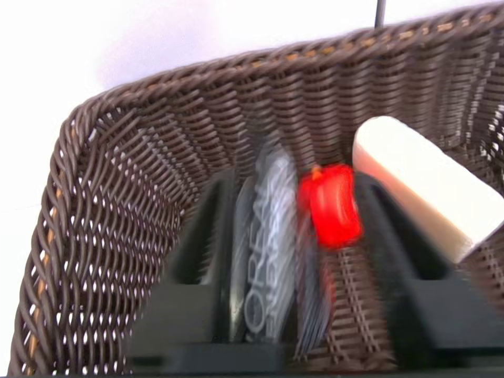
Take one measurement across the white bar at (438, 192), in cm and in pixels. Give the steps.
True span ≈ 8.7 cm
Endpoints: (366, 121), (485, 239)
Span in pixels = √((485 - 366)² + (239 - 121)²) = 168 px
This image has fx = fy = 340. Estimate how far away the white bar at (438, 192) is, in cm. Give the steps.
Depth = focal length · true span / span in pixels = 340 · 8.7 / 168 = 17.6 cm
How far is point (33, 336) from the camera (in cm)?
13.6
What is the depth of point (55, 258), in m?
0.151
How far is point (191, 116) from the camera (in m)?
0.204
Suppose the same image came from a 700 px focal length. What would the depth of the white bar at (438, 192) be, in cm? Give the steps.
Depth = focal length · true span / span in pixels = 700 · 8.7 / 168 = 36.2 cm
